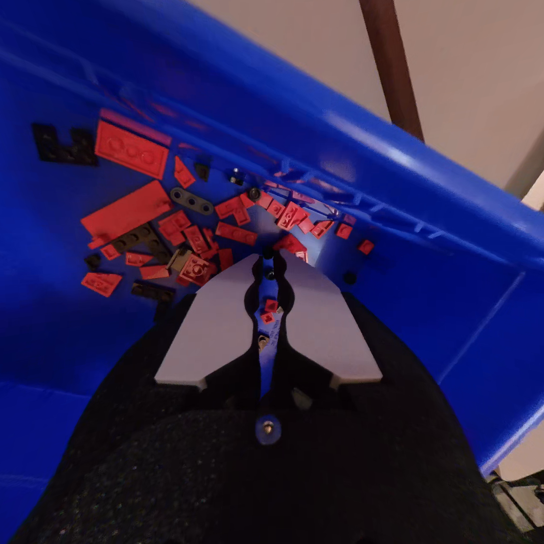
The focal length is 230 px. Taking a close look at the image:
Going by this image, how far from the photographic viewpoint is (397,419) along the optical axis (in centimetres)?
5.5

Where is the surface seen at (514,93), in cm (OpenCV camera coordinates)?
(12.4, -9.1, 11.7)

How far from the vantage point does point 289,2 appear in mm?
102

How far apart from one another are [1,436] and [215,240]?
0.171 meters

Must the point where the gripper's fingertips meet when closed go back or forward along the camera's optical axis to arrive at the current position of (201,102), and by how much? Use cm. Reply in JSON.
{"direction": "back", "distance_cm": 9.7}

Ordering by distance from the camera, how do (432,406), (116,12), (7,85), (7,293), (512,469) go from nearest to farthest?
1. (116,12)
2. (432,406)
3. (7,85)
4. (7,293)
5. (512,469)

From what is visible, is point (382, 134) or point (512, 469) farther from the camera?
point (512, 469)

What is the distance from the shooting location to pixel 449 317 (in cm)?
10.2

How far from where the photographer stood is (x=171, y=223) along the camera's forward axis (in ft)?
0.421

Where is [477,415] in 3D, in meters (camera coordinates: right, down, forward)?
(0.076, 0.053, 0.084)

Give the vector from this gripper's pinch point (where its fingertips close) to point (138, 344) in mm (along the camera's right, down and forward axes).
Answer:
(-42, 33, -70)

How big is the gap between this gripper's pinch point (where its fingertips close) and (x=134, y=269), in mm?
84

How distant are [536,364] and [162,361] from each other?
11.9 cm

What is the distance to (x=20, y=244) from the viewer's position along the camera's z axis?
127 millimetres

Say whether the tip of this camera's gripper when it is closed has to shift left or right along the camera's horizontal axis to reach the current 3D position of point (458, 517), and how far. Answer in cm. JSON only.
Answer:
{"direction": "right", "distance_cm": 3.2}

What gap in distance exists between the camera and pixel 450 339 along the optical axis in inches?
3.90

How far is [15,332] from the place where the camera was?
0.145 meters

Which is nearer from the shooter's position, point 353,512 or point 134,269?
point 353,512

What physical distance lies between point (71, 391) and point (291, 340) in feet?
0.624

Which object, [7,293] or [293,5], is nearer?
[293,5]

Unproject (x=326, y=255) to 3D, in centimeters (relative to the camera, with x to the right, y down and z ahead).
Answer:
(3.6, -1.1, 15.3)

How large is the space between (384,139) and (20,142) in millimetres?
163

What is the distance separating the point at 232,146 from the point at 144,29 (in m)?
0.037

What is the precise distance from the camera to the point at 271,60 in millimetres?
33

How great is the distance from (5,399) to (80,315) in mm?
75

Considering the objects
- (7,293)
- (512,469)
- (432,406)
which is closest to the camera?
(432,406)

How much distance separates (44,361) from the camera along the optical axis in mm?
155
